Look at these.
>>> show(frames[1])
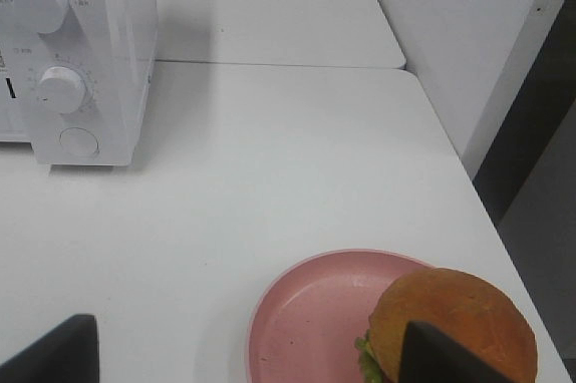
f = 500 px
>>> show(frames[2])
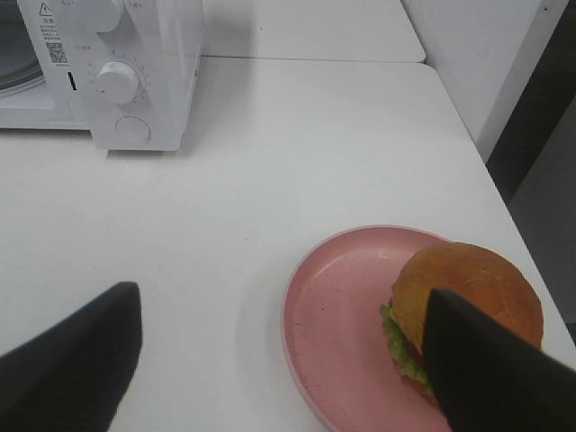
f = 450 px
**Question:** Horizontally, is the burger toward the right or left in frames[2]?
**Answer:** right

